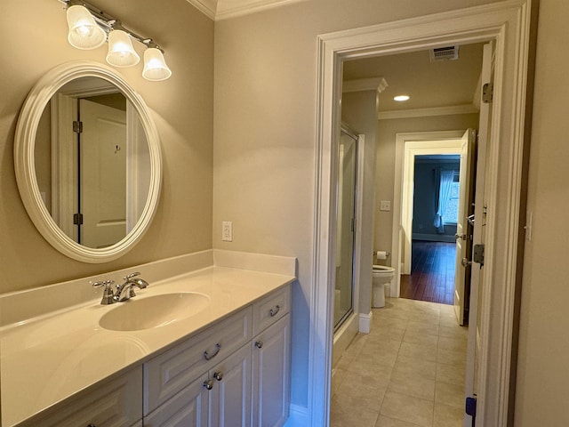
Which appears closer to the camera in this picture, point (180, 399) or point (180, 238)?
point (180, 399)

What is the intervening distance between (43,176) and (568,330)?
5.69 ft

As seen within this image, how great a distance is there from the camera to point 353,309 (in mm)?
3143

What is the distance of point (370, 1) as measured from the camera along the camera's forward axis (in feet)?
5.37

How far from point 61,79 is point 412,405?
2486 millimetres

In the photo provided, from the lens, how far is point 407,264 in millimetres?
5398

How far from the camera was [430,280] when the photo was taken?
200 inches

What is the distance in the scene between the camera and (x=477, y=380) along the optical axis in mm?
1585

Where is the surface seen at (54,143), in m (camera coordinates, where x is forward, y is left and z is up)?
(1.23, 0.84, 0.26)

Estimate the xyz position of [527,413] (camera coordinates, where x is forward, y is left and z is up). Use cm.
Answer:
(128, -93, -76)

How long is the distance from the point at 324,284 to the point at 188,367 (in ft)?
2.86

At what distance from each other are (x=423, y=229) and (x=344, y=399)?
8.78 metres

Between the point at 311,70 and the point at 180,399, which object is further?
the point at 311,70

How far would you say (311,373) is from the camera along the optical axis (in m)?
1.80

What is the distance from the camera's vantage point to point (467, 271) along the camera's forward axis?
3.26 metres

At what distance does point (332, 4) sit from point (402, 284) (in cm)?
403

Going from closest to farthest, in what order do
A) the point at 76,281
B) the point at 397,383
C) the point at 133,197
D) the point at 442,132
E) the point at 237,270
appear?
the point at 76,281
the point at 133,197
the point at 237,270
the point at 397,383
the point at 442,132

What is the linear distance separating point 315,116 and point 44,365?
148 centimetres

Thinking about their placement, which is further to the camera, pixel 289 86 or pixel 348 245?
pixel 348 245

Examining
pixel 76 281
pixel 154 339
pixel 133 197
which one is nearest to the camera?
pixel 154 339

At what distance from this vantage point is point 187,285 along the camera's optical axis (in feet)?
5.33

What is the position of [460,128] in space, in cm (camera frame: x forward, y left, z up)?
(390, -205, 99)

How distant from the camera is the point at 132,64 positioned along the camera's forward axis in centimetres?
140
